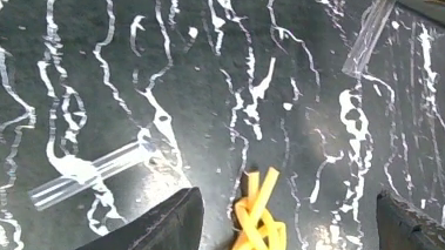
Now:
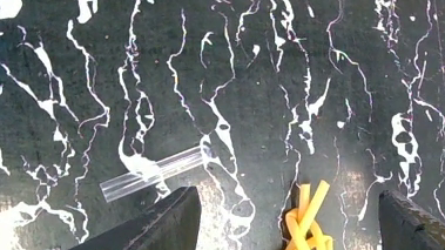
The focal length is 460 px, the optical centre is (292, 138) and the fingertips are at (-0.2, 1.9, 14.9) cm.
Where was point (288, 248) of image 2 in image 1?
[239, 238]
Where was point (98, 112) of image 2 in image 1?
[19, 113]
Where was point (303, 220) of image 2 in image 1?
[254, 209]
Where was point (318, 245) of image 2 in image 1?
[271, 233]
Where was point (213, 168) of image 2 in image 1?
[156, 163]
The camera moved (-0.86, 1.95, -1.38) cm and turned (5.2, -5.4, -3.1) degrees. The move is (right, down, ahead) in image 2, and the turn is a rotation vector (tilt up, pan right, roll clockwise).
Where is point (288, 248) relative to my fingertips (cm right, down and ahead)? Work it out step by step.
In image 1: (239, 238)
Lens distortion: small
With the camera's turn undone = (239, 238) rotated by (-5.2, 5.4, 3.1) degrees = (275, 280)
Disparity in y = 280 - 248 = 32 px
Pixels from centre = 280 - 138 = 142 px
Depth = (focal length · move down - pixels from centre · move ahead) / disparity = (460 · 1.95 - 142 · (-1.38)) / 32 = (897 - (-195.96)) / 32 = 1092.96 / 32 = 34.2 cm
Right of the camera = (x - centre x) · depth / focal length = (288 - 292) · 34.2 / 460 = -0.3 cm
Down from the camera = (y - centre y) · depth / focal length = (248 - 138) · 34.2 / 460 = 8.2 cm
From the fingertips = (right, down, depth) - fingertips = (-0.3, 8.2, 34.2) - (-0.2, 1.9, 14.9) = (-0.1, 6.3, 19.3) cm
Is that point where the fingertips would close? no
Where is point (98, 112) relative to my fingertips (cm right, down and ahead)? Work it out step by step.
In image 1: (19, 113)
Lens distortion: small
With the camera's turn undone = (19, 113) rotated by (-5.2, 5.4, 3.1) degrees = (76, 142)
Disparity in y = 142 - 112 = 30 px
Pixels from centre = 142 - 138 = 4 px
Depth = (focal length · move down - pixels from centre · move ahead) / disparity = (460 · 1.95 - 4 · (-1.38)) / 30 = (897 - (-5.52)) / 30 = 902.52 / 30 = 30.1 cm
Right of the camera = (x - centre x) · depth / focal length = (98 - 292) · 30.1 / 460 = -12.7 cm
Down from the camera = (y - centre y) · depth / focal length = (112 - 138) · 30.1 / 460 = -1.7 cm
From the fingertips = (right, down, depth) - fingertips = (-12.7, -1.7, 30.1) - (-0.2, 1.9, 14.9) = (-12.5, -3.6, 15.2) cm
Is that point where the fingertips would close? no
